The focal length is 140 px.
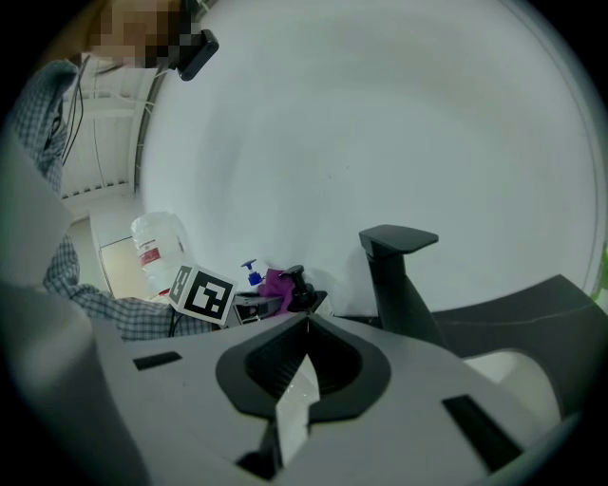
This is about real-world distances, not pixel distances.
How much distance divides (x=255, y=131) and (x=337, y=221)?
0.273m

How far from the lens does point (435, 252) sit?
18.1 cm

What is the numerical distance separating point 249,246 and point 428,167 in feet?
1.356

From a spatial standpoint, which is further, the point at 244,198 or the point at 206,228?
the point at 206,228

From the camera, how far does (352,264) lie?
255mm

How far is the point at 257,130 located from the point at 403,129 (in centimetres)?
28.3

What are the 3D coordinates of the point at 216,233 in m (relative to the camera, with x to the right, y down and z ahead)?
(-0.307, -0.028, 0.445)

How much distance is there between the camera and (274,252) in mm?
337

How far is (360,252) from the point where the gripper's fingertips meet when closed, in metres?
0.174

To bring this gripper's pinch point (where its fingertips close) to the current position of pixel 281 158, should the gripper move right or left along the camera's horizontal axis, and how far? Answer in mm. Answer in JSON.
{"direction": "left", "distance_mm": 41}

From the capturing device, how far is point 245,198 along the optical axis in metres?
0.333

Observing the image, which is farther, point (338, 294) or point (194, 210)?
point (194, 210)

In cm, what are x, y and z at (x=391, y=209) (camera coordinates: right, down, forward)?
(13.2, -5.1, 19.8)

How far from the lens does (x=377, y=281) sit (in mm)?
164

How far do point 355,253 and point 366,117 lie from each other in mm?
227

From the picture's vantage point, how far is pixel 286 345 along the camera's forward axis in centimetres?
7.3

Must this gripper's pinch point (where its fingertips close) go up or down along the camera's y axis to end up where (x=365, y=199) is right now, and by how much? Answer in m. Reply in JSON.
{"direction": "up", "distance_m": 0.121}

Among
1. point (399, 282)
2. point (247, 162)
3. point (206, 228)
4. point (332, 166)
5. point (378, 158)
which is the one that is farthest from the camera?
point (206, 228)

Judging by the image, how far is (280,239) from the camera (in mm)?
316

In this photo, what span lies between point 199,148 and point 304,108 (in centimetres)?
40.9

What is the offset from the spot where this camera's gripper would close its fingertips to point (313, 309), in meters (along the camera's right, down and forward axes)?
(0.021, 0.077, 0.153)

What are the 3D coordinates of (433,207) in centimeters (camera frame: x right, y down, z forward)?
(18.8, -5.1, 16.7)

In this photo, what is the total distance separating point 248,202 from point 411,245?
33.9cm

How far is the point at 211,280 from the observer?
6.64 inches

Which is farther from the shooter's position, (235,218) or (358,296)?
(235,218)

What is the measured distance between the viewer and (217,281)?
17.3 cm

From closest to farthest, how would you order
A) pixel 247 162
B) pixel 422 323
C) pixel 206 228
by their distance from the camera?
pixel 422 323 < pixel 247 162 < pixel 206 228
